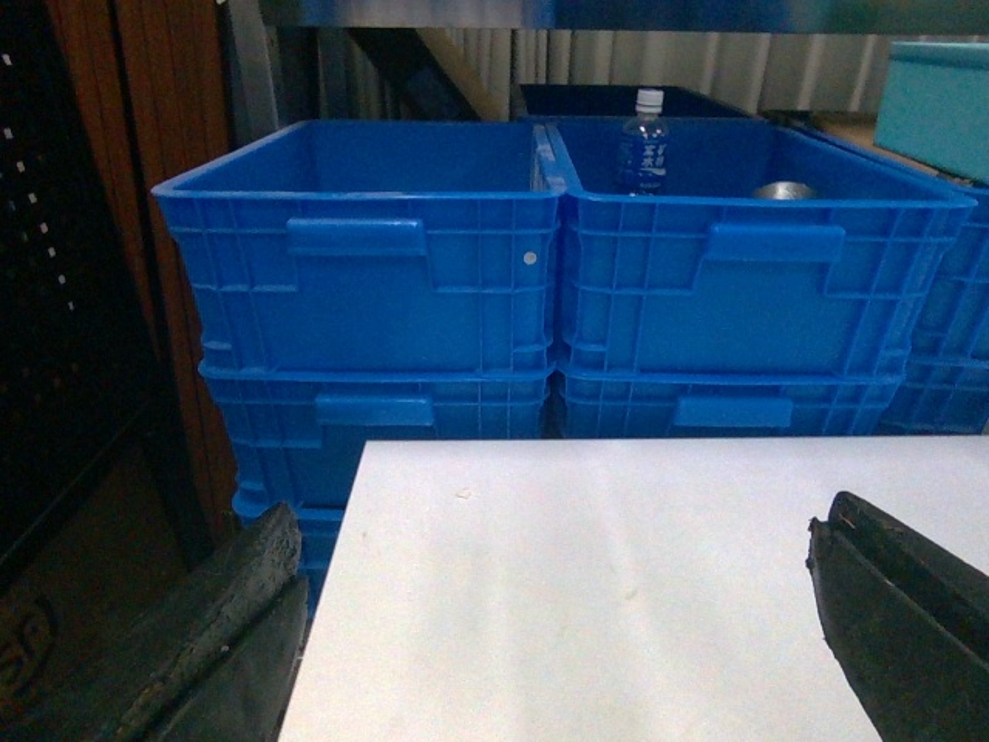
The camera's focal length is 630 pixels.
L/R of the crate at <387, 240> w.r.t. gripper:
left
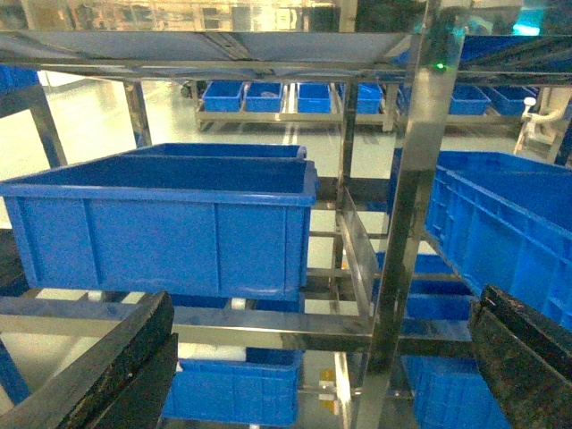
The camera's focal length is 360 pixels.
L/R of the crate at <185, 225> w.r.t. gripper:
left
